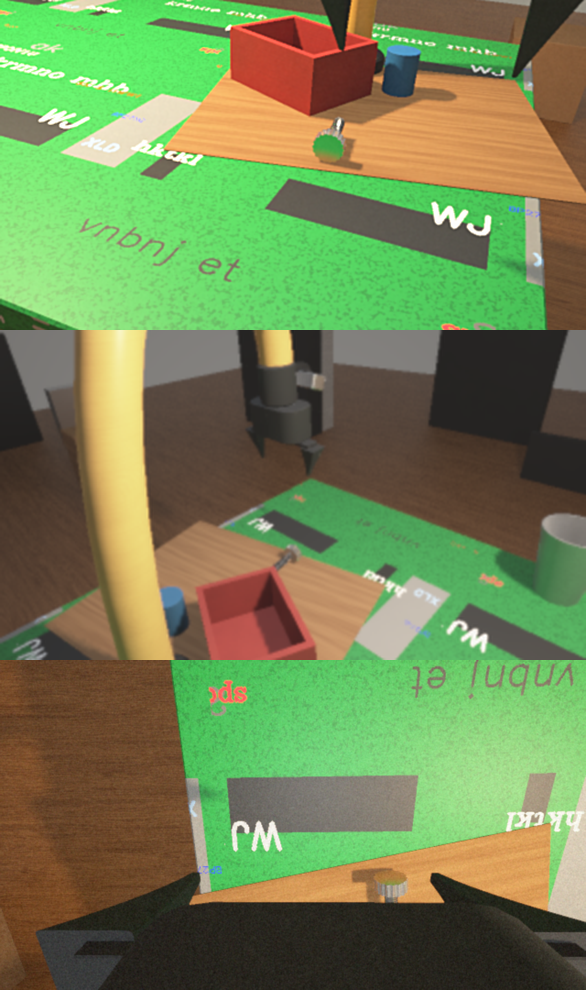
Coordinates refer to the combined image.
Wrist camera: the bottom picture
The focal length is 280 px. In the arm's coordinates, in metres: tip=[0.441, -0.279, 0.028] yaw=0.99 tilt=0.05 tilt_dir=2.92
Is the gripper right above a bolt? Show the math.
Bolt: at (390, 885)
Where the gripper would land: (307, 811)
Error right in the picture ≈ 0.070 m
Error up in the picture ≈ -0.058 m
Picture right, in the arm's axes = (cos(yaw), sin(yaw)) = (cos(0.99), sin(0.99)) = (0.549, 0.836)
Picture up, in the arm's axes = (-sin(yaw), cos(yaw)) = (-0.836, 0.549)
Move = error right × picture right + error up × picture up = 0.070 × (0.549, 0.836) + (-0.058) × (-0.836, 0.549) = (0.087, 0.027) m
New position = tip + move = (0.441, -0.279) + (0.087, 0.027) = (0.528, -0.252) m
Length of the move = √(0.087² + 0.027²) = 0.091 m
Lined up (within 0.02 m)? 0.091 ≥ 0.02, so no
